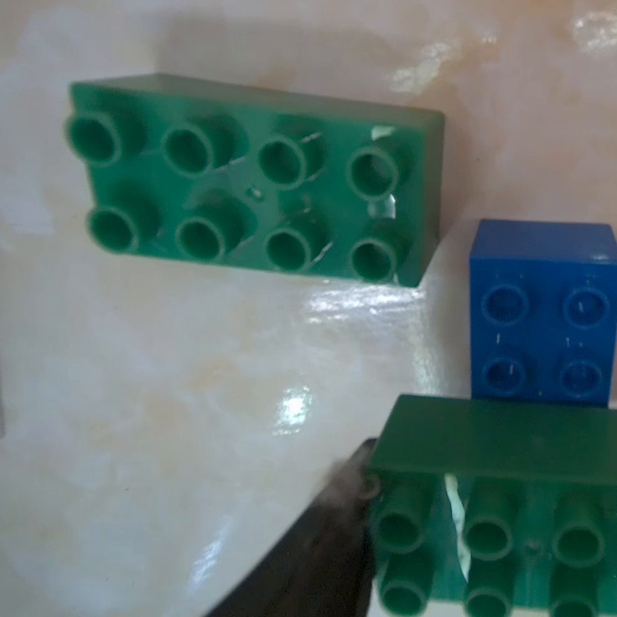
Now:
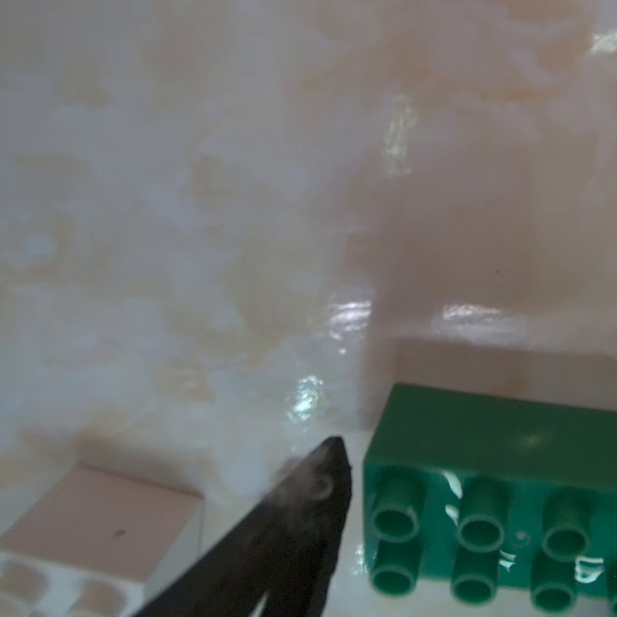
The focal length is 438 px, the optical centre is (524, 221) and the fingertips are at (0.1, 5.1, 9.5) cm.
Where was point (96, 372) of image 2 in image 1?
out of view
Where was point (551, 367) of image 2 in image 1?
[317, 52]
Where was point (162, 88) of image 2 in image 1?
out of view
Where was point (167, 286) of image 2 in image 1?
out of view
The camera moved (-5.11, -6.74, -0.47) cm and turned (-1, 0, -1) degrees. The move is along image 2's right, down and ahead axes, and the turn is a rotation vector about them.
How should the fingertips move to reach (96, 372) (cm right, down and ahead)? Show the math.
Same point in image 1: out of view, so can't triangulate
Depth ≈ 10.0 cm
Right of the camera ≈ -9.8 cm
Down from the camera ≈ 3.2 cm
From the fingertips = (right, down, depth) - fingertips = (-9.8, 3.2, 10.0) - (0.1, 5.1, 9.5) = (-9.9, -1.9, 0.5) cm
Between the fingers? no
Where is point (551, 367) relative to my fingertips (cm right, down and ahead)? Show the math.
Same point in image 1: (317, 52)
Lens distortion: small
With the camera's turn undone = (317, 52) rotated by (1, 0, 1) degrees = (319, 40)
Shift in y = 40 - 367 = -327 px
Pixels from centre = 40 - 221 = -181 px
Depth = (focal length · move down - pixels from centre · move ahead) / shift = (438 · (-6.74) - (-181) · (-0.47)) / (-327) = (-2952.12 - 85.07) / (-327) = -3037.19 / (-327) = 9.3 cm
Right of the camera ≈ 0.6 cm
Down from the camera ≈ 2.9 cm
From the fingertips = (right, down, depth) - fingertips = (0.6, 2.9, 9.3) - (0.1, 5.1, 9.5) = (0.5, -2.2, -0.2) cm
Between the fingers? no
